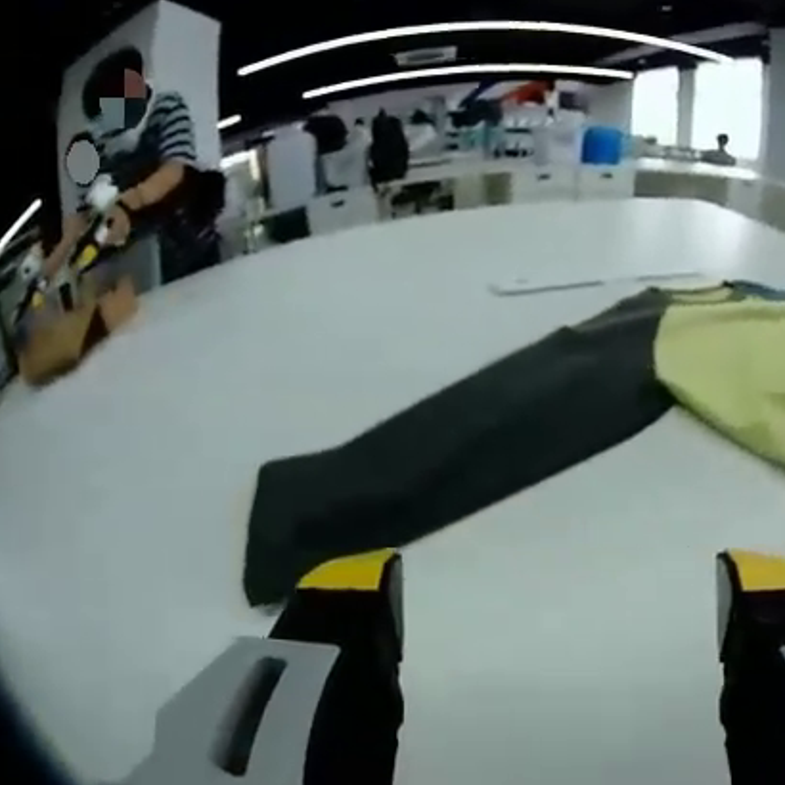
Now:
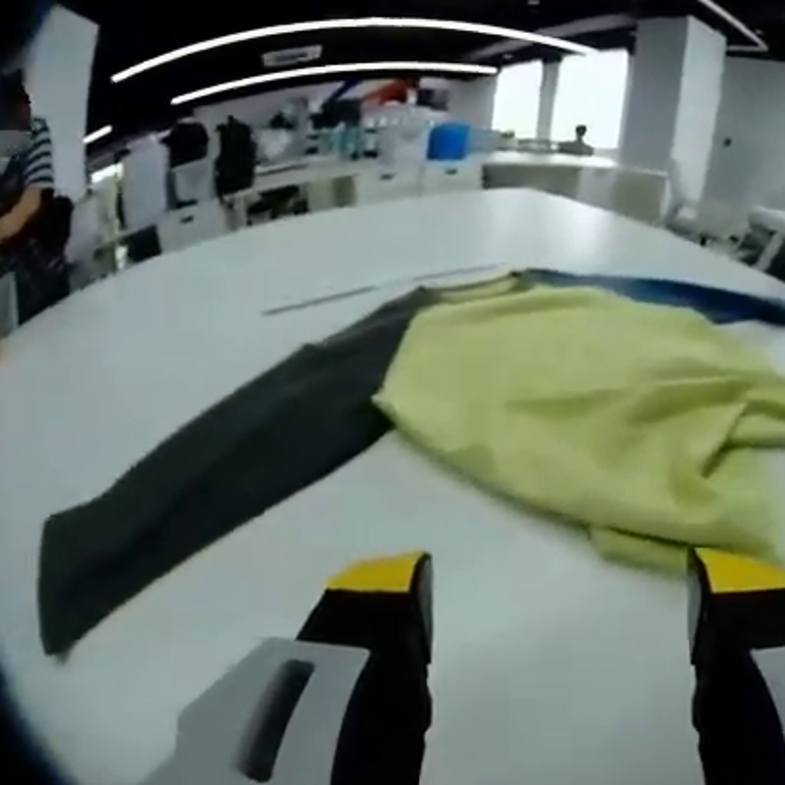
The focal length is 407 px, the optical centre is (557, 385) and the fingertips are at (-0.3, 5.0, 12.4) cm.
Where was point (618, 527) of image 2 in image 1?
out of view
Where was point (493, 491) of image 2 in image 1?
[772, 463]
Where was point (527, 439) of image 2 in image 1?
out of view
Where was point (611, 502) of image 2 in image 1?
out of view
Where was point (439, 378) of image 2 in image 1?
[707, 367]
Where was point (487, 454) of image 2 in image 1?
[766, 432]
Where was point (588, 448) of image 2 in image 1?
out of view
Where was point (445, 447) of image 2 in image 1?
[732, 423]
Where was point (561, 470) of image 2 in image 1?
out of view
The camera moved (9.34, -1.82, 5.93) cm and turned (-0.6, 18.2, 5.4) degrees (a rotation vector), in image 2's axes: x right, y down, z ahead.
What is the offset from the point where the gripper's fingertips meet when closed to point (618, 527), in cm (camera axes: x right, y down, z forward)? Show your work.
In image 1: out of view, so can't triangulate
Depth ≈ 17.9 cm
Right of the camera ≈ 2.8 cm
Down from the camera ≈ 6.6 cm
From the fingertips = (right, down, depth) - fingertips = (2.8, 6.6, 17.9) - (-0.3, 5.0, 12.4) = (3.1, 1.6, 5.5) cm
Between the fingers? no
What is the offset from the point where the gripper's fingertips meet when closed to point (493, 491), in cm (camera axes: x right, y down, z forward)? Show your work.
In image 1: (772, 463)
Lens distortion: too large to triangulate
Depth ≈ 20.3 cm
Right of the camera ≈ -3.3 cm
Down from the camera ≈ 5.4 cm
From the fingertips = (right, down, depth) - fingertips = (-3.3, 5.4, 20.3) - (-0.3, 5.0, 12.4) = (-3.0, 0.4, 7.9) cm
Between the fingers? no
